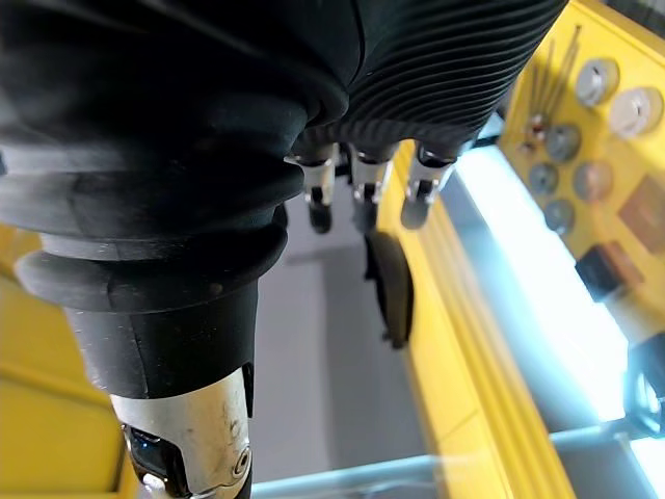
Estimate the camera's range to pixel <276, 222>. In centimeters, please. About 7.4 cm
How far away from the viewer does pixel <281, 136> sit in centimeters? About 6.1 cm
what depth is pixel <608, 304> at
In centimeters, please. About 65.2 cm
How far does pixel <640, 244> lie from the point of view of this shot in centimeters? About 55.7 cm
